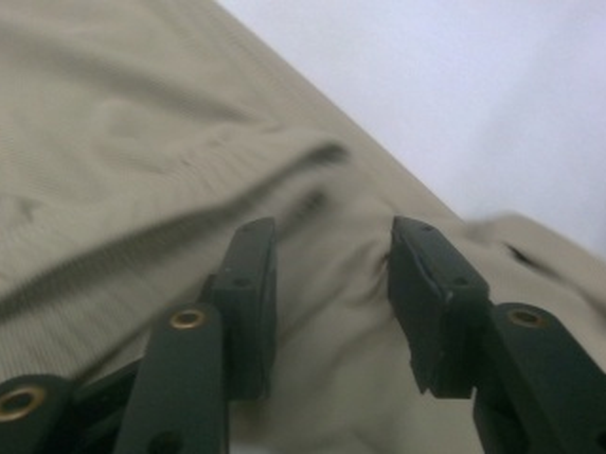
extra camera distance the surface at column 548, row 55 compared to the beige cloth at column 178, row 171 = 5.0 inches
more distant: the surface at column 36, row 33 or the surface at column 419, row 405 = The surface at column 36, row 33
farther from camera (the surface at column 124, row 52 vs the surface at column 99, row 375) = The surface at column 124, row 52
point-to-point distance the surface at column 36, row 33–the beige cloth at column 178, row 171 = 4.9 inches
